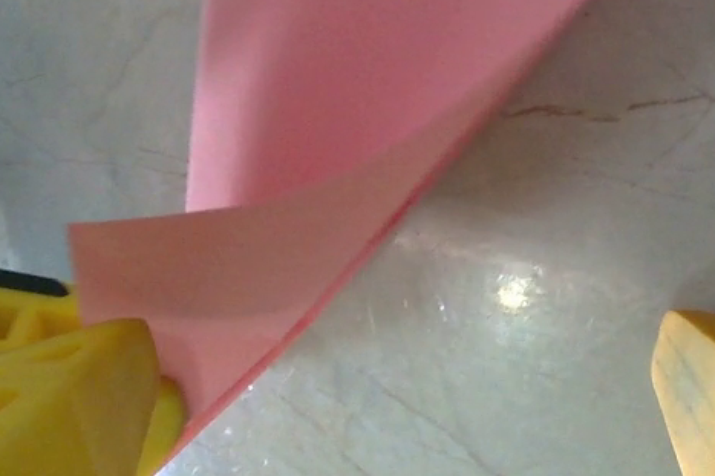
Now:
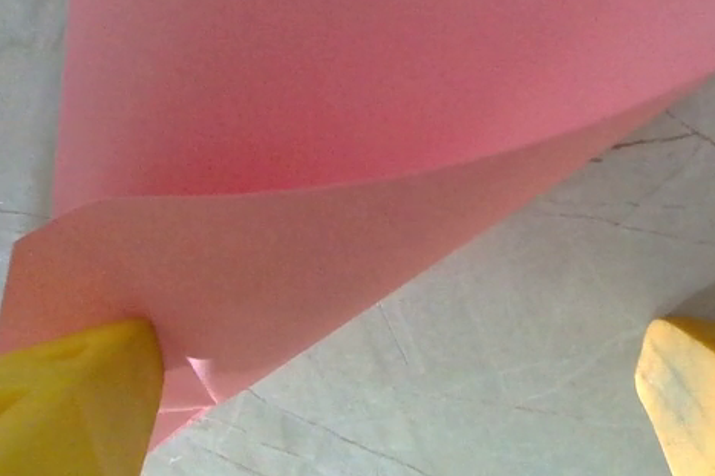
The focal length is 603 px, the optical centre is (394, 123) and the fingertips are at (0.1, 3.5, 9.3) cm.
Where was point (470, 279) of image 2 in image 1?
[503, 237]
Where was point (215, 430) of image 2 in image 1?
[280, 371]
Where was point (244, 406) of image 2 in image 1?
[304, 347]
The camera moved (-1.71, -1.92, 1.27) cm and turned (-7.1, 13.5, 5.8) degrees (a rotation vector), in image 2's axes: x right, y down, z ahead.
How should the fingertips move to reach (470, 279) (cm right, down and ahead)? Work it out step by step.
In image 1: (503, 237)
Lens distortion: small
With the camera's turn undone = (503, 237) rotated by (7.1, -13.5, -5.8) degrees = (366, 156)
Disparity in y = 156 - 279 = -123 px
Pixels from centre = 156 - 123 = 33 px
Depth = (focal length * move down - pixels from centre * move ahead) / disparity = (603 * (-1.92) - 33 * 1.27) / (-123) = (-1157.76 - 41.91) / (-123) = -1199.67 / (-123) = 9.8 cm
Right of the camera = (x - centre x) * depth / focal length = (470 - 394) * 9.8 / 603 = 1.2 cm
Down from the camera = (y - centre y) * depth / focal length = (279 - 123) * 9.8 / 603 = 2.5 cm
From the fingertips = (right, down, depth) - fingertips = (1.2, 2.5, 9.8) - (0.1, 3.5, 9.3) = (1.1, -1.0, 0.5) cm
Between the fingers? maybe
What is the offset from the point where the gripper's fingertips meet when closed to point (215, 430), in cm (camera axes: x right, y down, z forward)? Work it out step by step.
In image 1: (280, 371)
Lens distortion: small
With the camera's turn undone = (280, 371) rotated by (7.1, -13.5, -5.8) degrees = (156, 319)
Disparity in y = 319 - 430 = -111 px
Pixels from centre = 319 - 123 = 196 px
Depth = (focal length * move down - pixels from centre * move ahead) / disparity = (603 * (-1.92) - 196 * 1.27) / (-111) = (-1157.76 - 248.92) / (-111) = -1406.68 / (-111) = 12.7 cm
Right of the camera = (x - centre x) * depth / focal length = (215 - 394) * 12.7 / 603 = -3.8 cm
Down from the camera = (y - centre y) * depth / focal length = (430 - 123) * 12.7 / 603 = 6.5 cm
From the fingertips = (right, down, depth) - fingertips = (-3.8, 6.5, 12.7) - (0.1, 3.5, 9.3) = (-3.9, 3.0, 3.4) cm
Between the fingers? no
